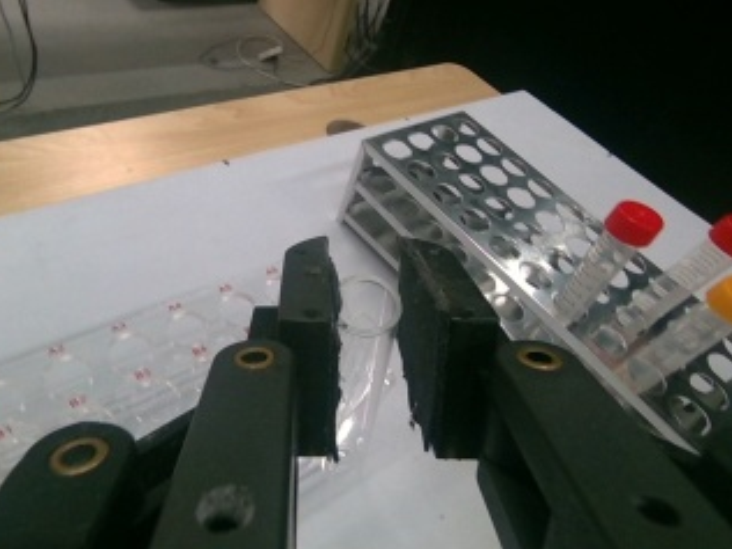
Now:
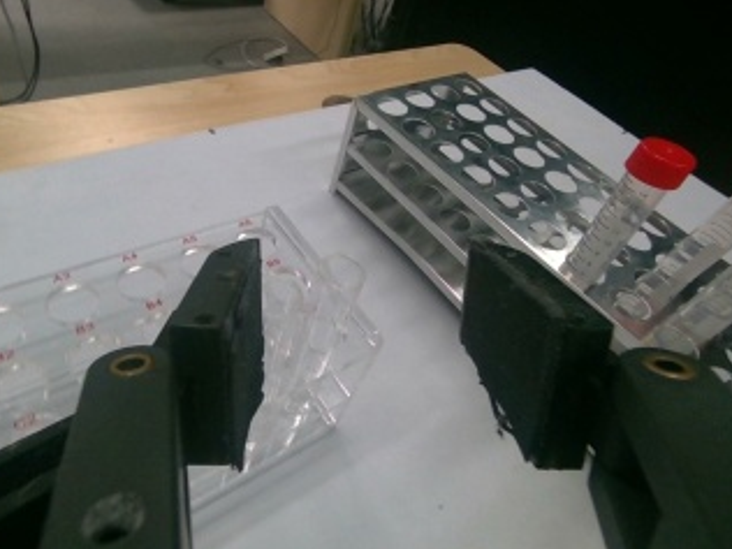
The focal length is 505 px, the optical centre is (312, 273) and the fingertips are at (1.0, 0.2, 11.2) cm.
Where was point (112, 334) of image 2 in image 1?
[165, 379]
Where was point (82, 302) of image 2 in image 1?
[137, 349]
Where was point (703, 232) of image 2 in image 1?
[674, 273]
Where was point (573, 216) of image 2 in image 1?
[559, 256]
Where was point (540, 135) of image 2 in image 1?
[532, 174]
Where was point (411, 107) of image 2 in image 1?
[413, 149]
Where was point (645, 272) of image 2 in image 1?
[621, 307]
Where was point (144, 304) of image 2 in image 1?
[191, 350]
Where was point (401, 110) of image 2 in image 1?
[404, 152]
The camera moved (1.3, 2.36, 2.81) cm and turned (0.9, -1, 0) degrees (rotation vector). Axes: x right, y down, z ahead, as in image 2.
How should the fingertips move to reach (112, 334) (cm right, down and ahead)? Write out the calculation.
Same point in image 1: (165, 379)
Lens distortion: small
Corrected for the turn = (165, 379) rotated by (-0.9, 1, 0) degrees = (174, 387)
Shift in x = 174 - 112 = 62 px
Pixels from centre = 174 - 312 = -138 px
Depth = (focal length · move right - pixels from centre · move ahead) / shift = (505 · 1.3 - (-138) · 2.81) / 62 = (656.5 - (-387.78)) / 62 = 1044.28 / 62 = 16.8 cm
Right of the camera = (x - centre x) · depth / focal length = (112 - 312) · 16.8 / 505 = -6.7 cm
Down from the camera = (y - centre y) · depth / focal length = (334 - 273) · 16.8 / 505 = 2.0 cm
Offset = (right, down, depth) - fingertips = (-6.7, 2.0, 16.8) - (1.0, 0.2, 11.2) = (-7.7, 1.8, 5.6) cm
Would closing now pinch that exact spot? no
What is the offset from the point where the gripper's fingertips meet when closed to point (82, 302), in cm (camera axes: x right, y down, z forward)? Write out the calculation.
Same point in image 1: (137, 349)
Lens distortion: small
Corrected for the turn = (137, 349) rotated by (-0.9, 1, 0) degrees = (146, 357)
Shift in x = 146 - 82 = 64 px
Pixels from centre = 146 - 312 = -166 px
Depth = (focal length · move right - pixels from centre · move ahead) / shift = (505 · 1.3 - (-166) · 2.81) / 64 = (656.5 - (-466.46)) / 64 = 1122.96 / 64 = 17.5 cm
Right of the camera = (x - centre x) · depth / focal length = (82 - 312) · 17.5 / 505 = -8.0 cm
Down from the camera = (y - centre y) · depth / focal length = (302 - 273) · 17.5 / 505 = 1.0 cm
Offset = (right, down, depth) - fingertips = (-8.0, 1.0, 17.5) - (1.0, 0.2, 11.2) = (-9.0, 0.8, 6.3) cm
Would closing now pinch that exact spot? no
